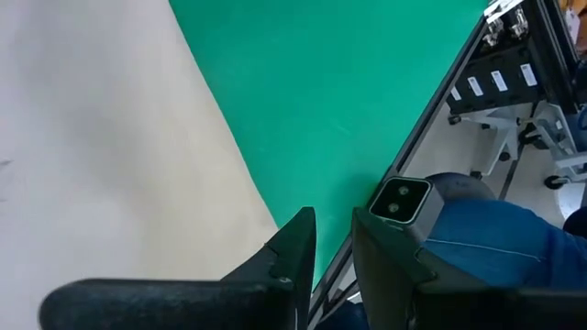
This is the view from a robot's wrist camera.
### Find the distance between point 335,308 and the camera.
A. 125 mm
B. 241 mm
B. 241 mm

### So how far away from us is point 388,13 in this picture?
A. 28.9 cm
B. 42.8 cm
A. 28.9 cm

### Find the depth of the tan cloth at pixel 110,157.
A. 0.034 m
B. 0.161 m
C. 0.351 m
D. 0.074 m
B. 0.161 m

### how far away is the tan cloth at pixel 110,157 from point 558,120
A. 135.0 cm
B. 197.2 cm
B. 197.2 cm

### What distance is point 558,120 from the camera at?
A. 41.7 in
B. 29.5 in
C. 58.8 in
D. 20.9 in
C. 58.8 in

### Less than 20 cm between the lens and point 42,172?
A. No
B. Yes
B. Yes

